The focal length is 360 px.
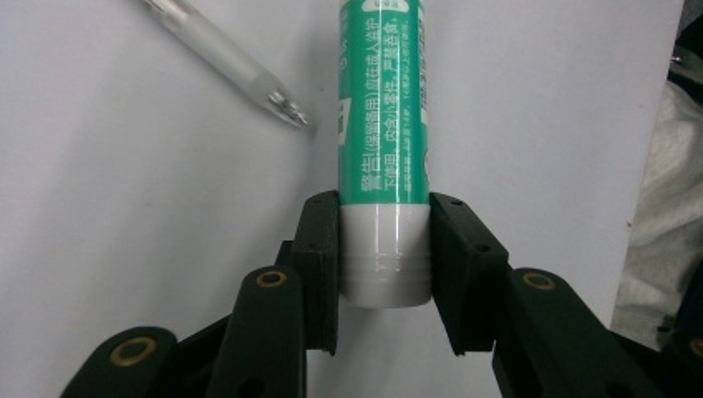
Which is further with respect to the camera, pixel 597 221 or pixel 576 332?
pixel 597 221

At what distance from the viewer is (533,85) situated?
14.3 centimetres

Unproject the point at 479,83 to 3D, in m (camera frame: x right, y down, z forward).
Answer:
(0.050, -0.045, 0.141)

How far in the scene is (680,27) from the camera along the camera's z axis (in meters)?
0.15

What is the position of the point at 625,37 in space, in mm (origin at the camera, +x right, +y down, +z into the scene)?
(115, -68, 150)

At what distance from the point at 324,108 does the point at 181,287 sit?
0.08m

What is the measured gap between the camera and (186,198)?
12.4cm

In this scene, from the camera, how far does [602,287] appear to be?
0.14 meters

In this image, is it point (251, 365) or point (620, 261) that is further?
point (620, 261)

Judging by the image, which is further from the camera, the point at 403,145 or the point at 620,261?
the point at 620,261

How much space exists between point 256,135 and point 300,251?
73mm

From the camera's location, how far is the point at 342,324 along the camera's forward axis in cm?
12.4

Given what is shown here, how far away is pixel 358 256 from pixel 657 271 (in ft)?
0.85

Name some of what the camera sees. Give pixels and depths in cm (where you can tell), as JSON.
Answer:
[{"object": "small tube", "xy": [383, 108], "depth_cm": 8.0}, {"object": "clear pen", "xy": [223, 63]}]

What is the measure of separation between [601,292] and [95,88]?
199mm

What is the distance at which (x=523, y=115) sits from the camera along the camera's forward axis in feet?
0.46

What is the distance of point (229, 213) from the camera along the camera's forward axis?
12.5 cm

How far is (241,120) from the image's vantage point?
12.9 centimetres
